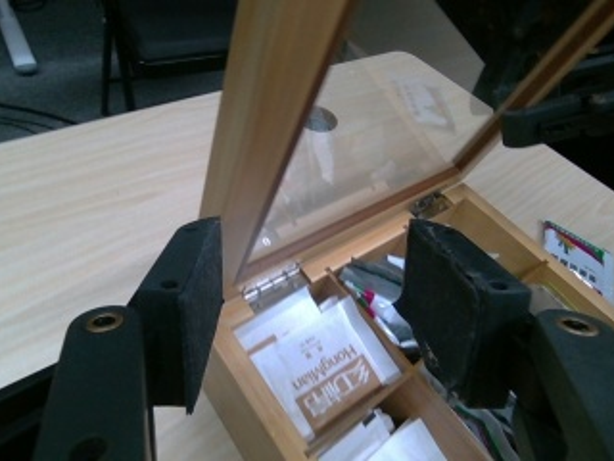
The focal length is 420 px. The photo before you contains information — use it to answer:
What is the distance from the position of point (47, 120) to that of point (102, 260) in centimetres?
124.1

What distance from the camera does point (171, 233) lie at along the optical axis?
1.071 feet

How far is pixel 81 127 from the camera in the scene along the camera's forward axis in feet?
1.252

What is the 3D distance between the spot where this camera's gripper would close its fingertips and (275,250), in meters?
0.109

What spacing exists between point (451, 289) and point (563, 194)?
0.465 meters

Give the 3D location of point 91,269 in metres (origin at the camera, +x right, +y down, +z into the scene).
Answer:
(-0.156, 0.028, 0.291)

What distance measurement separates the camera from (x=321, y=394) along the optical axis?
208 millimetres

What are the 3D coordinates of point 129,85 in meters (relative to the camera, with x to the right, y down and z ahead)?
(-0.414, -0.337, 0.942)

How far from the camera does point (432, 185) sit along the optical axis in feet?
0.947

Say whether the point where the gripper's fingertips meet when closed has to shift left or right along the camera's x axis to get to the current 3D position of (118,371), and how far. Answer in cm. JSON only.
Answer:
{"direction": "left", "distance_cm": 2.8}

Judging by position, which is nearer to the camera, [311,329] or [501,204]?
[311,329]

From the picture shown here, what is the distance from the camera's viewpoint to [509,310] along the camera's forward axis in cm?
7.3

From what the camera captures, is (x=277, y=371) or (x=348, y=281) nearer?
(x=277, y=371)

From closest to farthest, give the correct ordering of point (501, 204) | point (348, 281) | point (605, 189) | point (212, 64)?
point (348, 281) → point (501, 204) → point (605, 189) → point (212, 64)

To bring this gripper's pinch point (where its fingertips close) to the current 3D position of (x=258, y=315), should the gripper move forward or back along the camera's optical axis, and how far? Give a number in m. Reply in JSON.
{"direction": "forward", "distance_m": 0.106}

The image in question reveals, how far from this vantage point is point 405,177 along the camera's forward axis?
254 mm

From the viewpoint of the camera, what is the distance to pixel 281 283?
0.232 metres

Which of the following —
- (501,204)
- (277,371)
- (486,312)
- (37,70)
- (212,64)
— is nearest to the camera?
(486,312)

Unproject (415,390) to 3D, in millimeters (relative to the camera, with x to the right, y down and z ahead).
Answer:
(55, 83, 218)

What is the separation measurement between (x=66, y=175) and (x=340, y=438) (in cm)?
29.8

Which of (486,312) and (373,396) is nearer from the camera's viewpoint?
(486,312)

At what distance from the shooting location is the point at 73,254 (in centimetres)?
29.5

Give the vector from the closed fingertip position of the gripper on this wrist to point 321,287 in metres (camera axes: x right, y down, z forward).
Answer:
(0.006, 0.025, 0.129)

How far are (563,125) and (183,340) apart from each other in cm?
24.9

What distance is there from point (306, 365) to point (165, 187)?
0.217m

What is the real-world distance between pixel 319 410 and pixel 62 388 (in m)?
0.172

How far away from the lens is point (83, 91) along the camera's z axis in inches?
54.67
